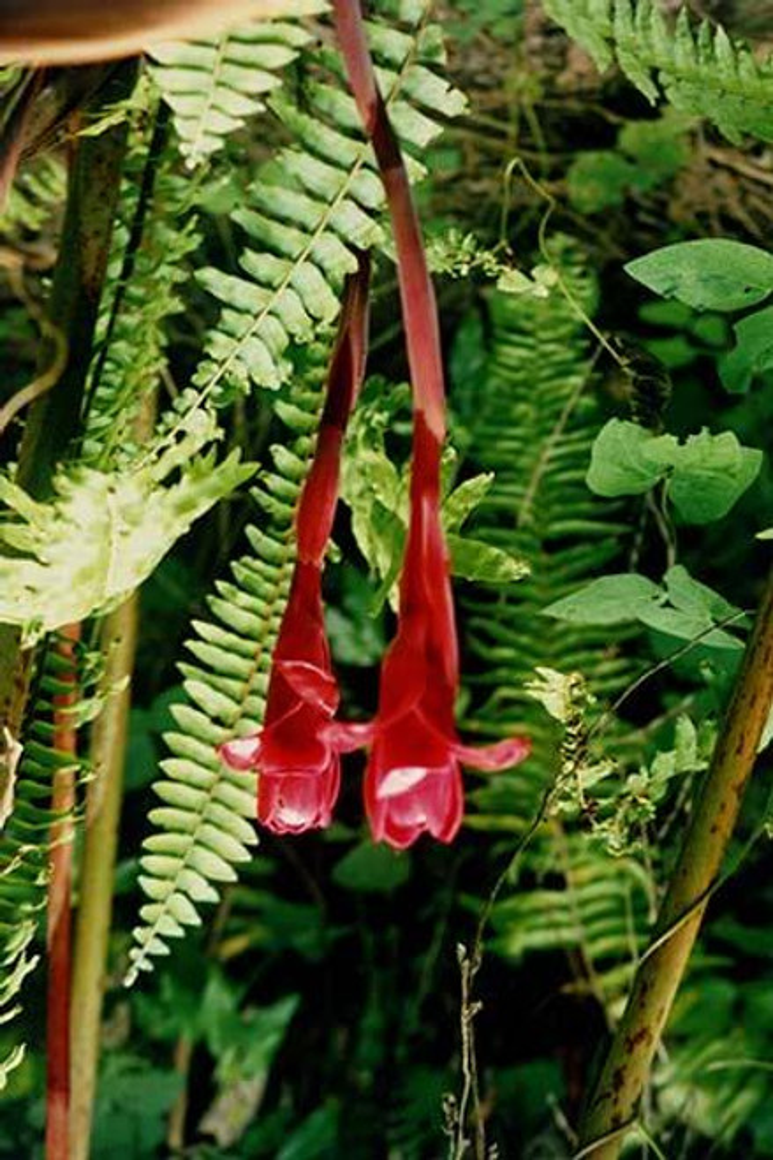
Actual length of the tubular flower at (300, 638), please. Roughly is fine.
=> 194 millimeters, roughly.
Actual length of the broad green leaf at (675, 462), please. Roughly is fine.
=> 70 millimeters, roughly.
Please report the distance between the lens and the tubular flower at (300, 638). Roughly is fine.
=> About 1052 millimeters from the camera.
